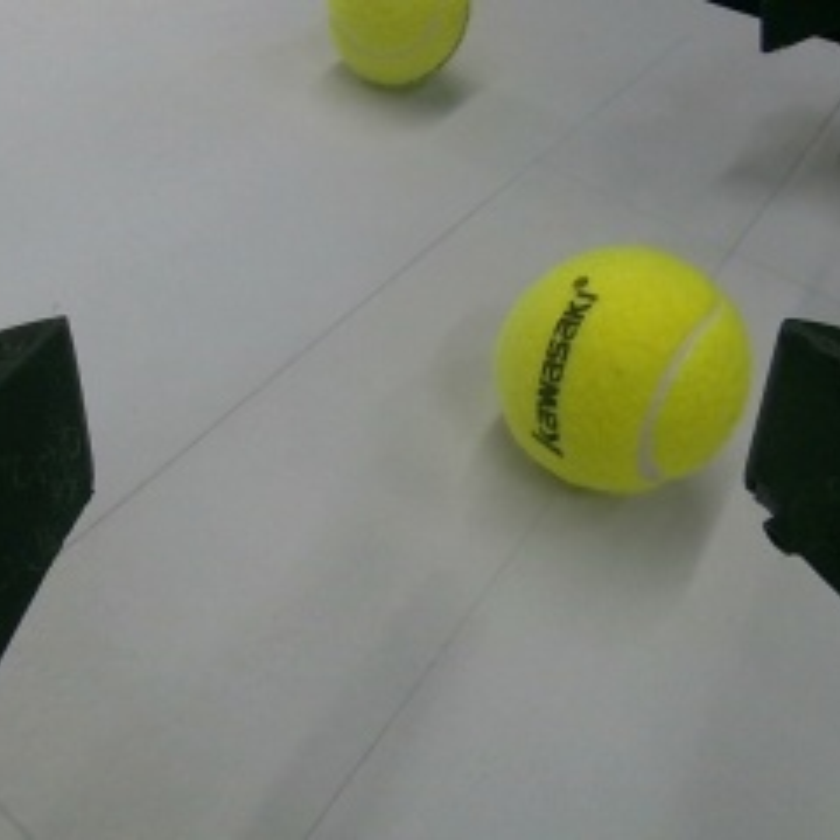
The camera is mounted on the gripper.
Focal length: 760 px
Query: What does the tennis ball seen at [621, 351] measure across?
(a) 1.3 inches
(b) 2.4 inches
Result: (b) 2.4 inches
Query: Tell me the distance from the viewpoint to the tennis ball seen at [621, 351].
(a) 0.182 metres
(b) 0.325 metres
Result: (a) 0.182 metres
